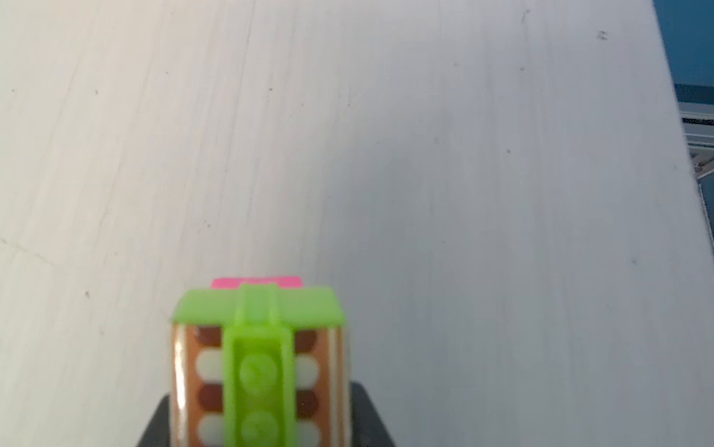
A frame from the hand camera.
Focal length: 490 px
Q1. Between pixel (193, 104) and pixel (46, 269), which is further from where the shot was taken? Tell me briefly.
A1. That would be pixel (193, 104).

